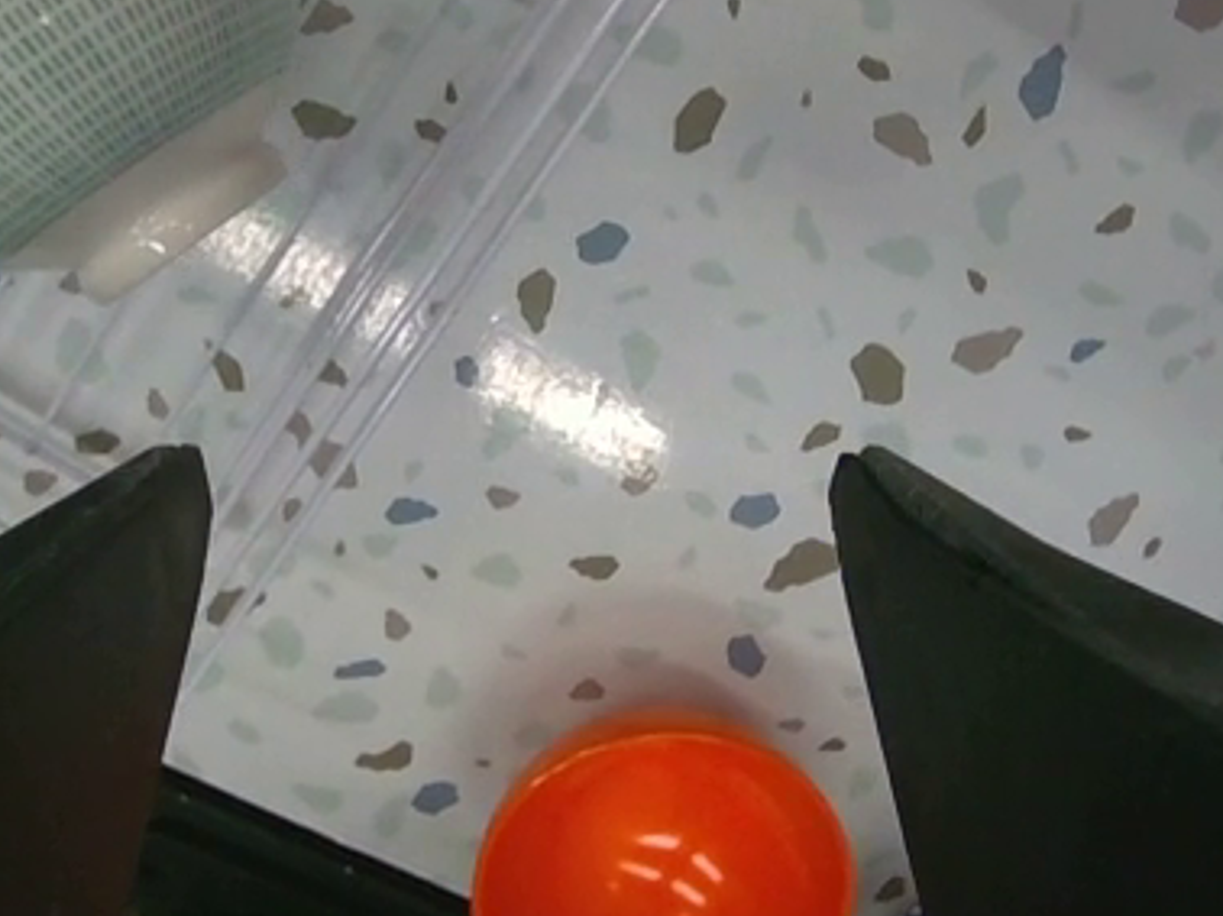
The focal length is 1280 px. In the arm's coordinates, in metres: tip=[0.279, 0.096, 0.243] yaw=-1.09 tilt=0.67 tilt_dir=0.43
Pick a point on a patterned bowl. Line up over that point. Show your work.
Patterned bowl: pixel (66, 89)
Spot straight below the gripper: (494, 199)
Offset right in the picture ≈ -0.072 m
Offset up in the picture ≈ 0.040 m
Picture right, in the arm's axes = (cos(yaw), sin(yaw)) = (cos(-1.09), sin(-1.09)) = (0.462, -0.887)
Picture up, in the arm's axes = (-sin(yaw), cos(yaw)) = (0.887, 0.462)
Move = offset right · picture right + offset up · picture up = -0.072 · (0.462, -0.887) + 0.040 · (0.887, 0.462) = (0.002, 0.082) m
Goal = tip + move = (0.279, 0.096) + (0.002, 0.082) = (0.281, 0.178) m
Distance to move = √(0.002² + 0.082²) = 0.082 m
Lined up already (within 0.02 m)? 0.082 ≥ 0.02, so no
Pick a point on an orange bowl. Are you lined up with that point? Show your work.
Orange bowl: pixel (664, 882)
Spot straight below the gripper: (494, 199)
Offset right in the picture ≈ 0.054 m
Offset up in the picture ≈ -0.221 m
Picture right, in the arm's axes = (cos(yaw), sin(yaw)) = (cos(-1.09), sin(-1.09)) = (0.462, -0.887)
Picture up, in the arm's axes = (-sin(yaw), cos(yaw)) = (0.887, 0.462)
Move = offset right · picture right + offset up · picture up = 0.054 · (0.462, -0.887) + (-0.221) · (0.887, 0.462) = (-0.171, -0.150) m
Goal = tip + move = (0.279, 0.096) + (-0.171, -0.150) = (0.108, -0.054) m
Distance to move = √((-0.171)² + (-0.150)²) = 0.227 m
Lined up (within 0.02 m)? 0.227 ≥ 0.02, so no
